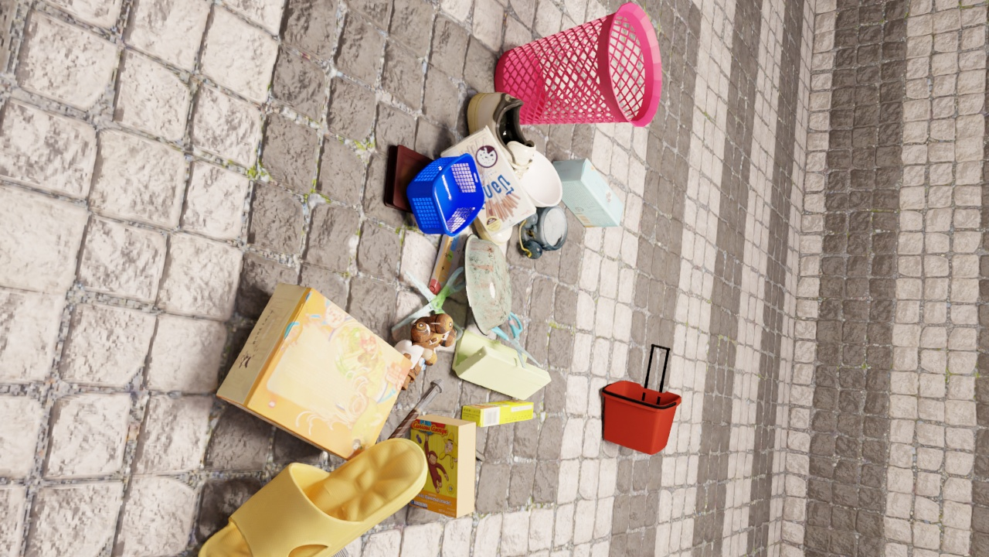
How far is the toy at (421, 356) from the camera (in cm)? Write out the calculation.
Edge pixels: (401, 388), (456, 332)
Actual span ≈ 10.9 cm
Span in the image = √((456 − 401)² + (388 − 332)²) = 78 px
Focal length ≈ 710 px
Depth = focal length × actual span / span in the image = 710 × 10.9 / 78 = 99.2 cm
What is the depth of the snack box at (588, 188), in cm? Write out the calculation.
Edge pixels: (562, 160), (610, 226)
Actual span ≈ 15.6 cm
Span in the image = √((610 − 562)² + (226 − 160)²) = 82 px
Depth = focal length × actual span / span in the image = 710 × 15.6 / 82 = 135.1 cm
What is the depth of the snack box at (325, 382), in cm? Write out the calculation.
Edge pixels: (250, 334), (393, 407)
Actual span ≈ 18.9 cm
Span in the image = √((393 − 250)² + (407 − 334)²) = 161 px
Depth = focal length × actual span / span in the image = 710 × 18.9 / 161 = 83.3 cm
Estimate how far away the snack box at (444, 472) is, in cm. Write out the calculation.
Edge pixels: (442, 416), (441, 514)
Actual span ≈ 13.9 cm
Span in the image = √((442 − 441)² + (514 − 416)²) = 98 px
Depth = focal length × actual span / span in the image = 710 × 13.9 / 98 = 100.7 cm
